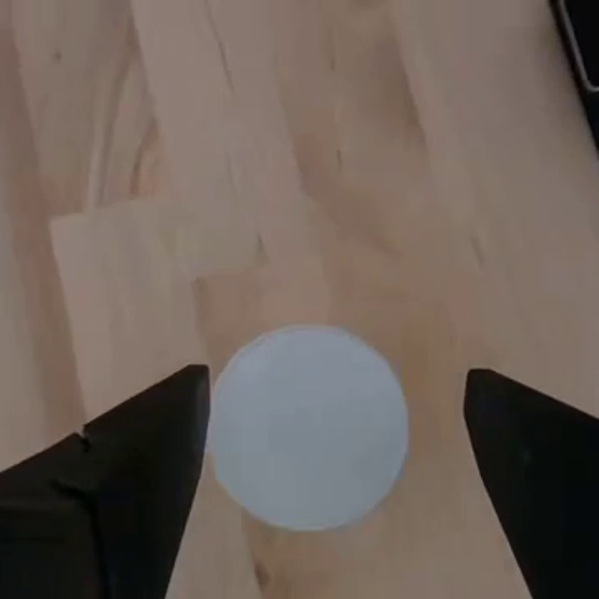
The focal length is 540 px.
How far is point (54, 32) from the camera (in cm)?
20.3
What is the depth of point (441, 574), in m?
0.179
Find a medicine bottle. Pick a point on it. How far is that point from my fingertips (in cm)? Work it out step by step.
Where the fingertips would meet: at (347, 399), depth: about 11.0 cm
Medicine bottle: at (308, 426), depth: about 12.0 cm
Forward = object depth - fingertip depth = 12.0 - 11.0 = 1.0 cm
Right of the fingertips: about -0.8 cm
Down from the fingertips: about 0.8 cm
Straight-line distance = sqrt(forward^2 + right^2 + down^2) = sqrt(1.0^2 + (-0.8)^2 + 0.8^2) = 1.5 cm
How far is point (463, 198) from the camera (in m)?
0.191
